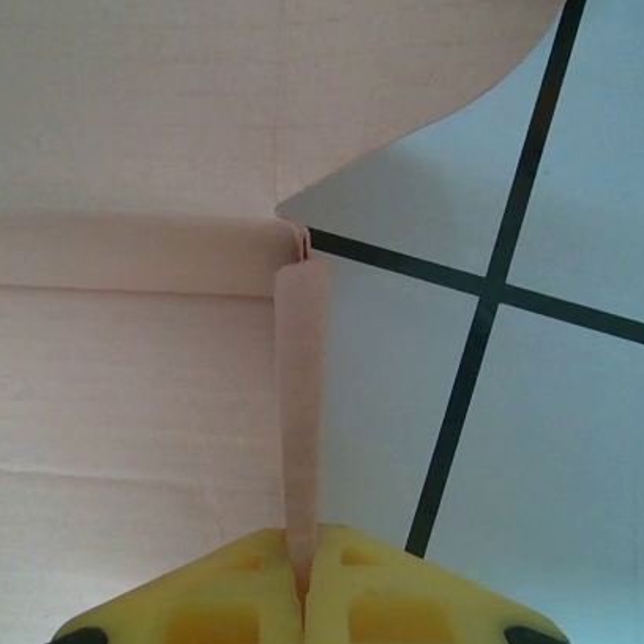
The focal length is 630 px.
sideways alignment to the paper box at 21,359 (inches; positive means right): -2.2
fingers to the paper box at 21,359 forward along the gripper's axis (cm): 4.1
